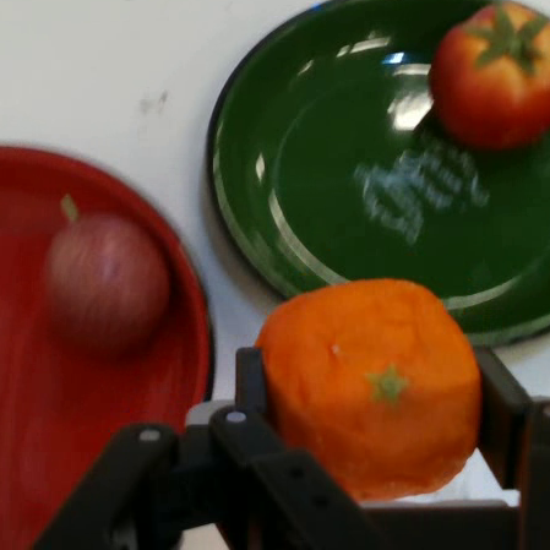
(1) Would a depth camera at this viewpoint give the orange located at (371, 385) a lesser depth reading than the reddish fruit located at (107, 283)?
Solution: yes
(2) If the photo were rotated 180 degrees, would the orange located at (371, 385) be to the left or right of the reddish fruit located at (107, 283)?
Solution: left
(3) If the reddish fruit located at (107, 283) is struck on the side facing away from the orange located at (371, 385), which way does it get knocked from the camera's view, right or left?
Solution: right
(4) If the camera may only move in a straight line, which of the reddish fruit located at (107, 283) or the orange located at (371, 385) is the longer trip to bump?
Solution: the reddish fruit
